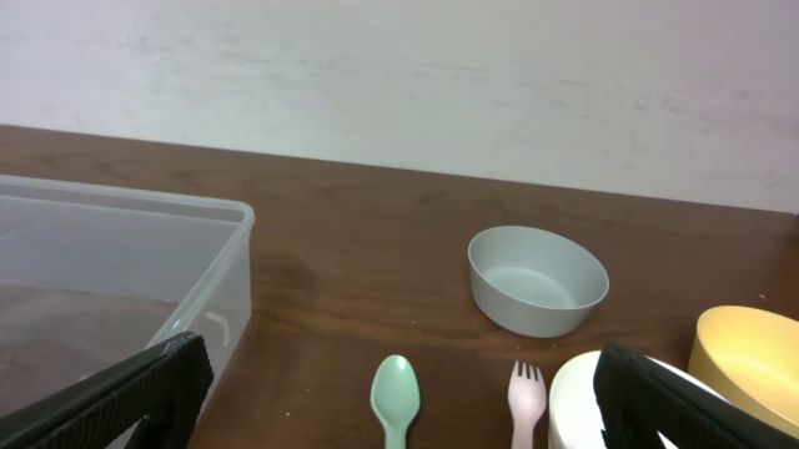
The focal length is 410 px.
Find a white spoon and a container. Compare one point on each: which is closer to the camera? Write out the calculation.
White spoon: at (395, 386), depth ≈ 27.6 cm
Container: at (126, 260), depth ≈ 31.8 cm
Depths: 27.6 < 31.8
Closer to the camera: white spoon
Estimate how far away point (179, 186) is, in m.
0.51
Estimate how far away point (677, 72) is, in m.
0.51
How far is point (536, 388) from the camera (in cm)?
28.1
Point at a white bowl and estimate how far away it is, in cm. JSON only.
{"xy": [539, 278], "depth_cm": 40.3}
